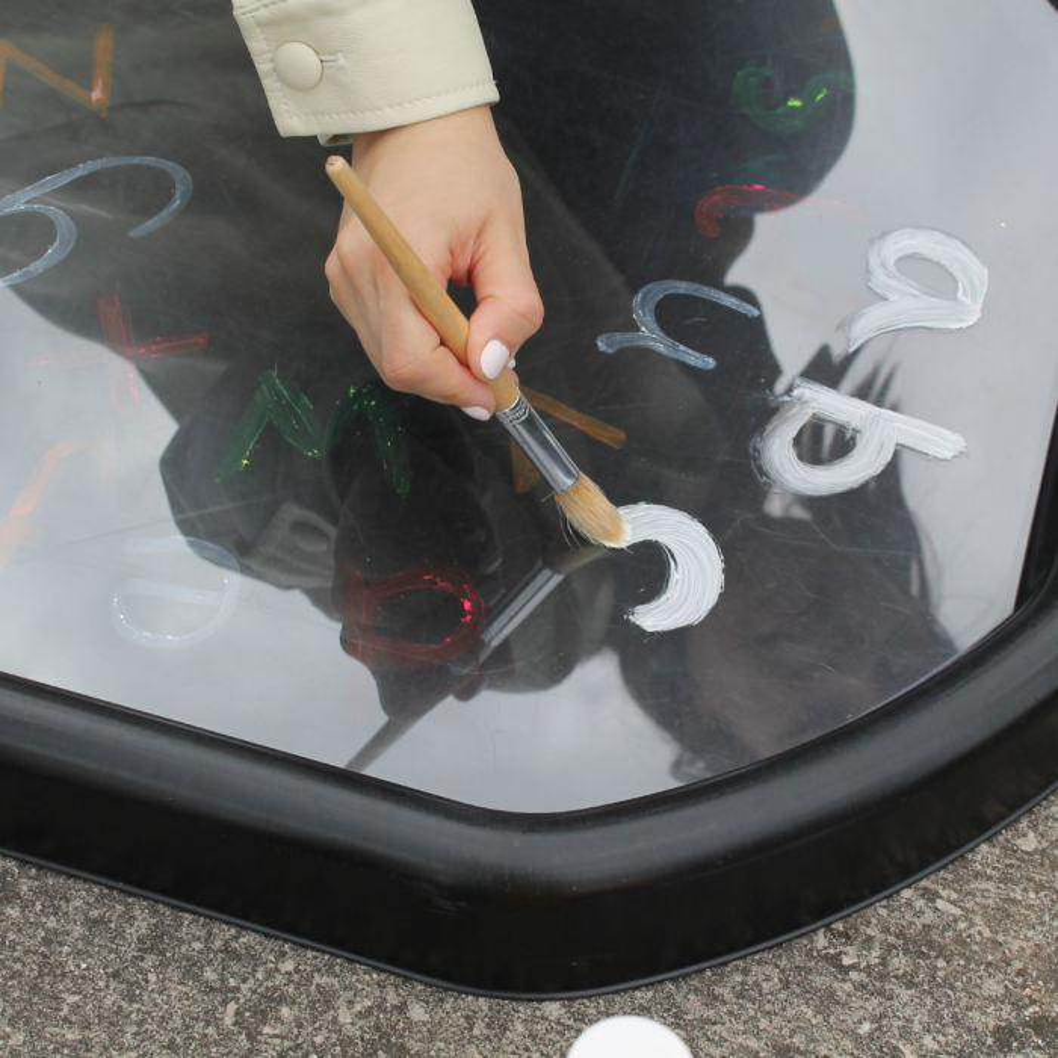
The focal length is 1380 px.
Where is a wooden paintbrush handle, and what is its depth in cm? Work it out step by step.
Pixel: (414, 272)
Opposite edges: (330, 157), (508, 405)
Apparent size = √((508 - 330)² + (405 - 157)²) = 305 px
Real size ≈ 11.3 cm
Depth = focal length × real size / apparent size = 1380 × 11.3 / 305 = 51.1 cm
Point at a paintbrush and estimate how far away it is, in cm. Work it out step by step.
Pixel: (502, 387)
Opposite edges: (330, 157), (617, 544)
Apparent size = √((617 - 330)² + (544 - 157)²) = 482 px
Real size ≈ 20.3 cm
Depth = focal length × real size / apparent size = 1380 × 20.3 / 482 = 58.1 cm
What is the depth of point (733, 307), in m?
0.669
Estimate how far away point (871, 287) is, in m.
0.672
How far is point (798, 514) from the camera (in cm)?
61.0
